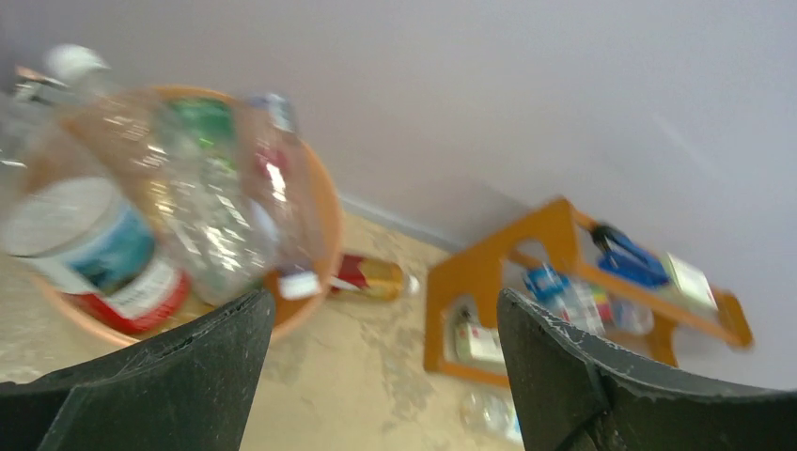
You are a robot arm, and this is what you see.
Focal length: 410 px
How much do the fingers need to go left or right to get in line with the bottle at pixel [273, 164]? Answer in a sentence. Centering the tool tip on the bottle at pixel [273, 164] calls for a sideways translation of 10.6 cm to the left.
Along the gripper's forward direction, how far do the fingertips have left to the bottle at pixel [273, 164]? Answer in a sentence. The gripper's remaining advance to be level with the bottle at pixel [273, 164] is 19.3 cm.
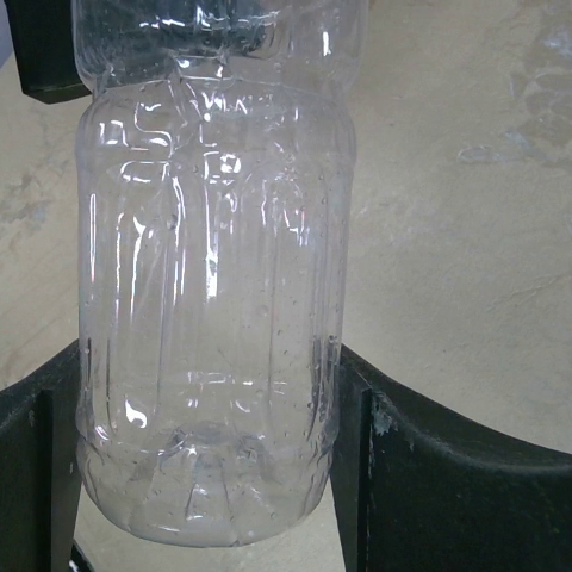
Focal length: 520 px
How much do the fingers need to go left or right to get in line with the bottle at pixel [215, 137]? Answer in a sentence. Centering the tool tip on the bottle at pixel [215, 137] calls for a sideways translation of 0.2 cm to the right.
